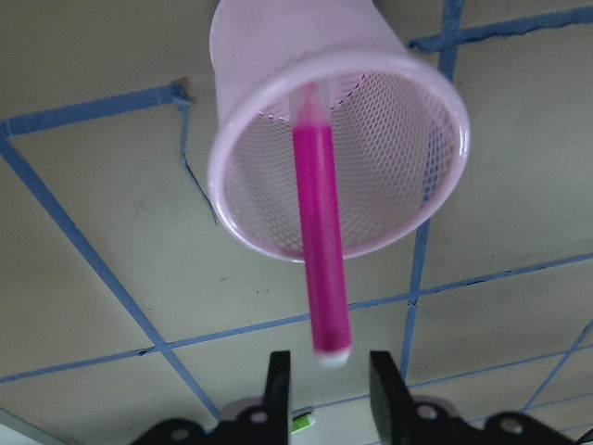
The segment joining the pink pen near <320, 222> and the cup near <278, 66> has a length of 48 millimeters.
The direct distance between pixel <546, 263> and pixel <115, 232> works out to 375 millimeters.
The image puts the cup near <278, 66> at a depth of 122 millimeters.
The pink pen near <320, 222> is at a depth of 134 millimeters.
